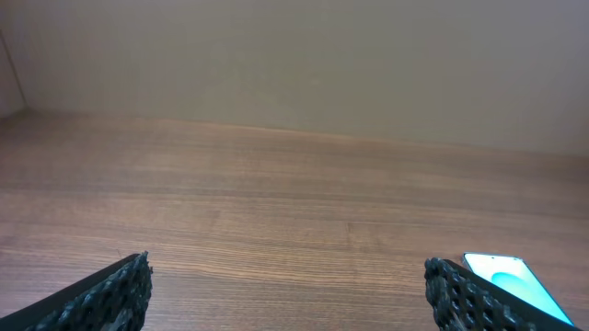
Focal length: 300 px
Prompt: Fingertips: closer than 18 cm to the phone at pixel (503,269)?
Response: nope

